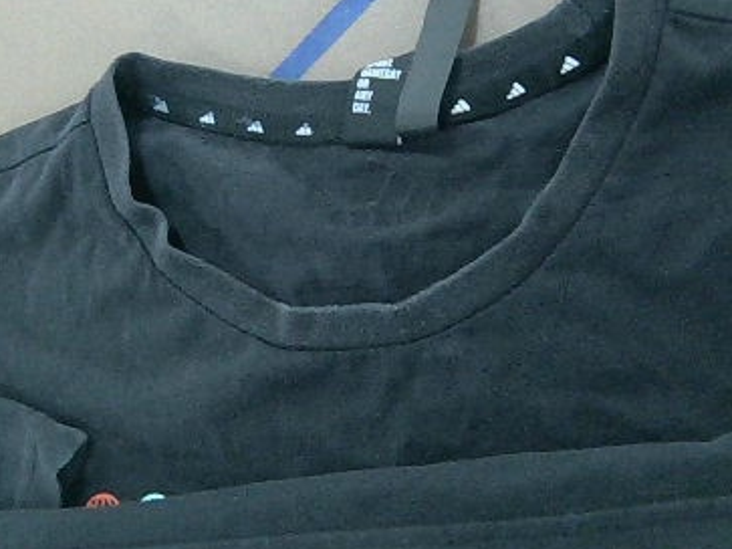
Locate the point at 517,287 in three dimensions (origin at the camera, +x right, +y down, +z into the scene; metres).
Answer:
(0.050, 0.004, 0.314)

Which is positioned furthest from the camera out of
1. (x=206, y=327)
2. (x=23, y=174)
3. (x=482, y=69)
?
(x=23, y=174)

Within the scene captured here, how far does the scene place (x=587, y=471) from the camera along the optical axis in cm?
29.7

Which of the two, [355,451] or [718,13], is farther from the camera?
[355,451]

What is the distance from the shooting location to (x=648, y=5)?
0.986 feet

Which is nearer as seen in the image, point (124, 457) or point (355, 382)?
point (355, 382)

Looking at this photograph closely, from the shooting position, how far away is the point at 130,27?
367 mm

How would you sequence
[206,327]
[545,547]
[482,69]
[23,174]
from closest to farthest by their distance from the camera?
[545,547] → [482,69] → [206,327] → [23,174]

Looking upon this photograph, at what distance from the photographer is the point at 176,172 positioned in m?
0.35

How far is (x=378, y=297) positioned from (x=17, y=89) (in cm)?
18.0

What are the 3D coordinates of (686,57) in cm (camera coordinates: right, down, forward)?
(10.1, -6.8, 30.0)

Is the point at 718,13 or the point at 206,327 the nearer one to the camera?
the point at 718,13

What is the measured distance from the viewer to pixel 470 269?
318mm

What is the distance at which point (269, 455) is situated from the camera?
0.34m

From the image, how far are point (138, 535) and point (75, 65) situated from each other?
0.615ft

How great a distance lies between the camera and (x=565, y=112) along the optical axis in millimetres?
316

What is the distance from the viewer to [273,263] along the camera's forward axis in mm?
341

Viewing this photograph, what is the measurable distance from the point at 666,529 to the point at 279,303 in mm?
149

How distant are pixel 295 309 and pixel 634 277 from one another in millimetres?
117

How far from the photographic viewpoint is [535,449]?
1.012 ft

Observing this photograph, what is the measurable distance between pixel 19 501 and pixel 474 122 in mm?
233

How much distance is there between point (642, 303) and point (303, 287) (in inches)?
4.56

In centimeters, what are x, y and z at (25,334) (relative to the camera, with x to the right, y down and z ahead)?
(-13.9, 2.4, 37.3)
